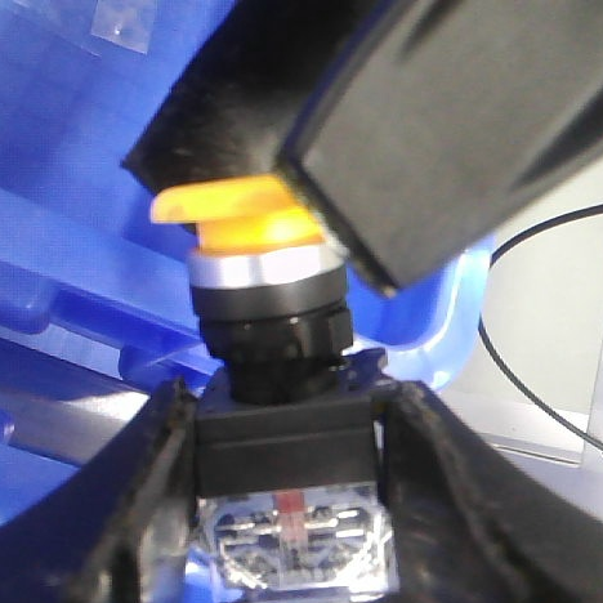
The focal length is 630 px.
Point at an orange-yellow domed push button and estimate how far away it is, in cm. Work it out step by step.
Position in the image: (249, 213)
Edges: (230, 179), (240, 252)
Apparent span = √((240 − 230)² + (252 − 179)²) = 74 px
Real span ≈ 1.2 cm
Distance = focal length × real span / apparent span = 630 × 1.2 / 74 = 10.2 cm
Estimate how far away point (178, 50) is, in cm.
38.0
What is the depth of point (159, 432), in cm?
9.2
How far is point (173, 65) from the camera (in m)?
0.377
